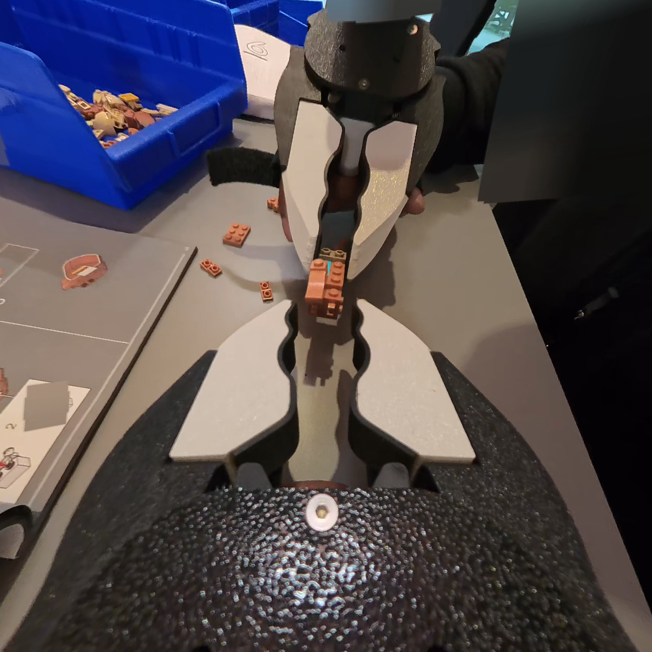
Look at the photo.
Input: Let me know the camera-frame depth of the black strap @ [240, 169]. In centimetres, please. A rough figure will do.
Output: It's roughly 18cm from the lens.
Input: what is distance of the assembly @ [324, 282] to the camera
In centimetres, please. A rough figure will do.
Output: The depth is 13cm.
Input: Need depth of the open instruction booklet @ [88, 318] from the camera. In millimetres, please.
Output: Depth: 175mm.
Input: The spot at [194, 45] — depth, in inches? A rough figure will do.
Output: Its depth is about 11in.
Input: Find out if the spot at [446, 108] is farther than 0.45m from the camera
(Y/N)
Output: N
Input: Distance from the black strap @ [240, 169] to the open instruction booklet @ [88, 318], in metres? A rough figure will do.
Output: About 0.14m, straight-line.
